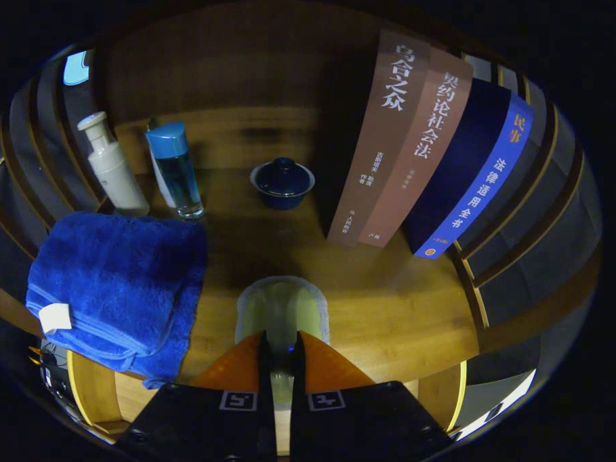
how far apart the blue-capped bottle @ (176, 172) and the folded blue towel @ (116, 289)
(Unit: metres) 0.14
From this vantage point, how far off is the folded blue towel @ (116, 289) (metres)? 0.12
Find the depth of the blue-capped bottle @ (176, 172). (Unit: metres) 0.19
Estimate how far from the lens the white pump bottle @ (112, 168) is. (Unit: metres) 0.16
